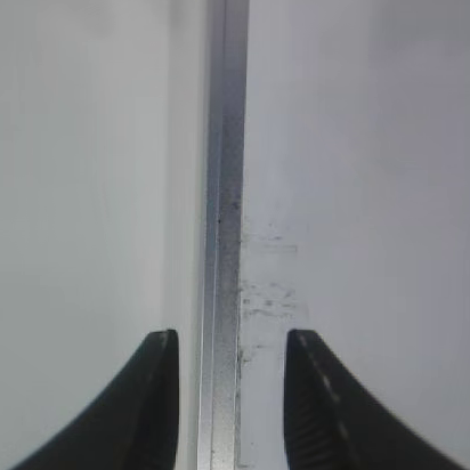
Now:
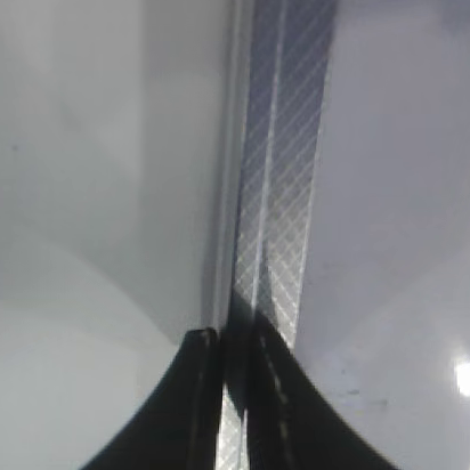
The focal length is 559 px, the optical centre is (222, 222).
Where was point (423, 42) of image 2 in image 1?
[301, 63]
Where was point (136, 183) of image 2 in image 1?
[158, 133]
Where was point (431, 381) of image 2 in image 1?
[341, 264]
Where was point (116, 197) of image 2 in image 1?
[149, 140]
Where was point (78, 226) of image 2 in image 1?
[129, 155]
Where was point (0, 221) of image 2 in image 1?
[91, 150]
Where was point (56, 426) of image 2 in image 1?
[113, 276]
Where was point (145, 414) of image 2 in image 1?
on the gripper
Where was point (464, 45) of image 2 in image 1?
[323, 64]
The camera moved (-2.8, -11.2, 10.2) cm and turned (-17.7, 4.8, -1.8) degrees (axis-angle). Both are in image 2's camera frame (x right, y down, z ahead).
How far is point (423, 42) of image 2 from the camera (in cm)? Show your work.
Same point in image 1: (301, 63)
Lens distortion: small
Corrected for the turn = (301, 63) rotated by (17.7, -4.8, 1.8) degrees = (270, -144)
Shift in y = -144 − 42 = -186 px
Pixels from centre = -144 − 222 = -366 px
Depth = (focal length × move down − pixels from centre × move ahead) ÷ shift = (559 × (-11.2) − (-366) × 10.2) ÷ (-186) = (-6260.8 − (-3733.2)) ÷ (-186) = -2527.6 ÷ (-186) = 13.6 cm
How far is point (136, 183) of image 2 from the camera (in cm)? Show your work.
Same point in image 1: (158, 133)
Lens distortion: small
Corrected for the turn = (158, 133) rotated by (17.7, -4.8, 1.8) degrees = (106, -66)
Shift in y = -66 − 183 = -249 px
Pixels from centre = -66 − 222 = -288 px
Depth = (focal length × move down − pixels from centre × move ahead) ÷ shift = (559 × (-11.2) − (-288) × 10.2) ÷ (-249) = (-6260.8 − (-2937.6)) ÷ (-249) = -3323.2 ÷ (-249) = 13.3 cm
